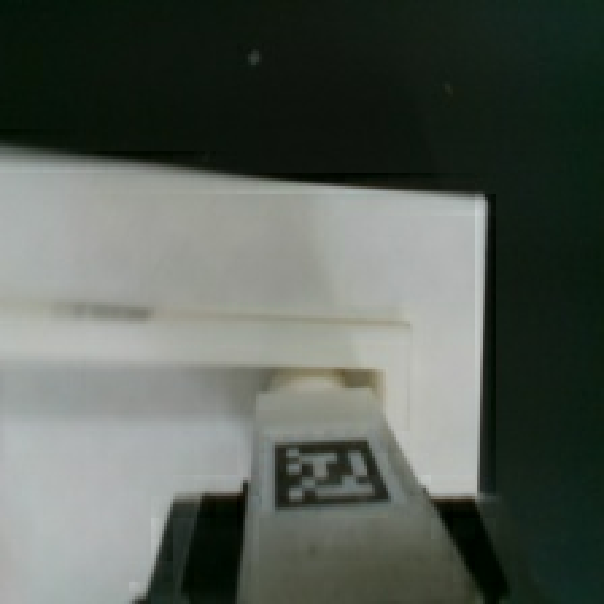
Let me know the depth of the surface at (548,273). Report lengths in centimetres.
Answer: 14.9
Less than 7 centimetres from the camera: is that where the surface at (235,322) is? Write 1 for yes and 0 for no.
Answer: 0
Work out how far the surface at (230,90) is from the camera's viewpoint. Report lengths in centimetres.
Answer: 13.7
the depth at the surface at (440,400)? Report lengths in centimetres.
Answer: 11.9
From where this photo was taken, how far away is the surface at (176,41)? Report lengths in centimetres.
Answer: 13.5
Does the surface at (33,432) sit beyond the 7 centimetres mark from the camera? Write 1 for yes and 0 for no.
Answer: 1
